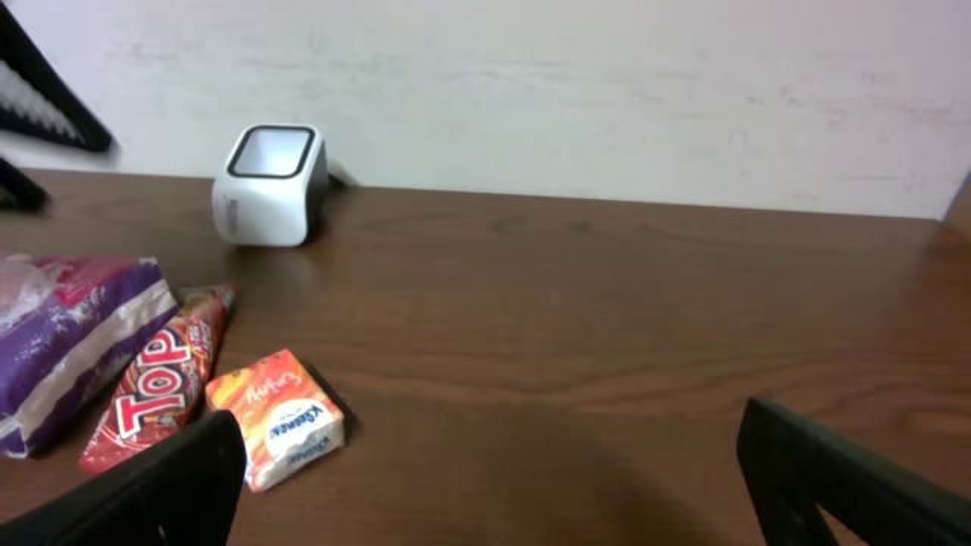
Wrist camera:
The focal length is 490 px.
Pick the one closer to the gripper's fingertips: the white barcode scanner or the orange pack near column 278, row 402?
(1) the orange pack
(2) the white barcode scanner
(1)
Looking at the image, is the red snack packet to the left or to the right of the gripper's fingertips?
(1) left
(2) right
(1)
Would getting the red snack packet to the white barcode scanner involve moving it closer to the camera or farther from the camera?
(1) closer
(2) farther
(2)
